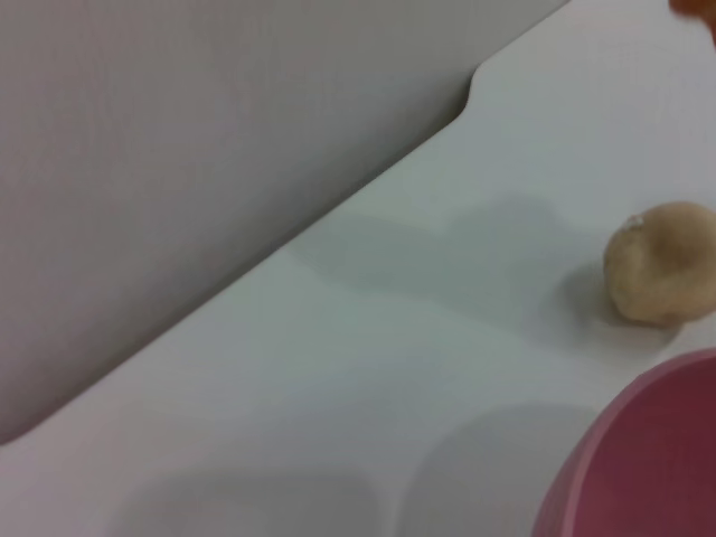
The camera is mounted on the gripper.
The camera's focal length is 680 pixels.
**Give me the depth of point [614, 157]. Round it.**
0.40 m from the camera.

**So is point [288, 416] further from the camera than 0.7 m, would you say?**
No.

**What distance separates point [387, 435] from the camera? Round it.**
Approximately 0.30 m.

**How far is point [59, 160] from me, looking through this camera? Round it.**
0.26 m or so.

